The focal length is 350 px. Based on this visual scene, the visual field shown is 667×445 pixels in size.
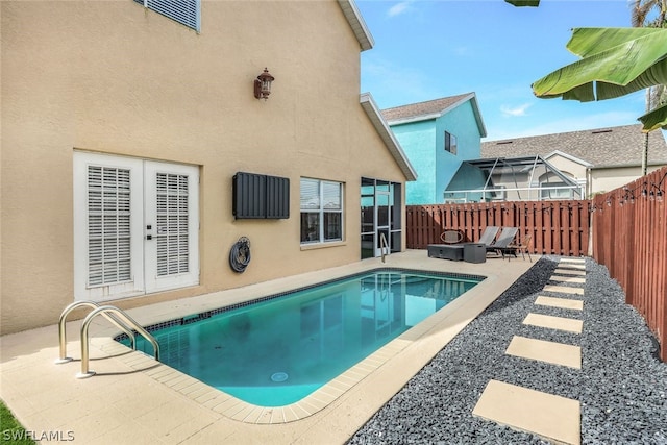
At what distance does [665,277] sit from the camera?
398 centimetres

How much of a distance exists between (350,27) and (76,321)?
11664 mm

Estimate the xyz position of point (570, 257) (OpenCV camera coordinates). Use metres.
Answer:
(8.89, 1.33, 13.02)

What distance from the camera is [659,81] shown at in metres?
4.13

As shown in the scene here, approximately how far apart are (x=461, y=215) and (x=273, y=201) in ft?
32.9

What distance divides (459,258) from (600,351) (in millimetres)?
8325

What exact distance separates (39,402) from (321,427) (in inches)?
99.9

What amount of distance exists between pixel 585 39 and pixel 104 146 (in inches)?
286

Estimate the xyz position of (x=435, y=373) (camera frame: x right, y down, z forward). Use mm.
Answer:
(1061, 1579, 3627)

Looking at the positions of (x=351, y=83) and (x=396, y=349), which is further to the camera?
(x=351, y=83)

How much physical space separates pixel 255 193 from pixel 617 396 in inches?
282

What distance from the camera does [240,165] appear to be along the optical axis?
817 cm

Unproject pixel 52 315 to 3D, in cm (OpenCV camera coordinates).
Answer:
(-434, 143, 537)

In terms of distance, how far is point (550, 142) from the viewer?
29.0m

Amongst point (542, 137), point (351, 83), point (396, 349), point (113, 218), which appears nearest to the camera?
point (396, 349)

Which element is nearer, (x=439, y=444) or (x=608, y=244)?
(x=439, y=444)

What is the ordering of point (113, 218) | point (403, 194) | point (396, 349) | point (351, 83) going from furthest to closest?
point (403, 194), point (351, 83), point (113, 218), point (396, 349)

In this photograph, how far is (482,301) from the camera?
6.55m

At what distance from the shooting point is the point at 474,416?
9.35 feet

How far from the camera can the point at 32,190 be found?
16.9ft

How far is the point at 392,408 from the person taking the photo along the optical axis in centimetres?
297

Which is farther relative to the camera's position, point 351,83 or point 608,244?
point 351,83

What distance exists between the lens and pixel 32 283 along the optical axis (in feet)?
17.0
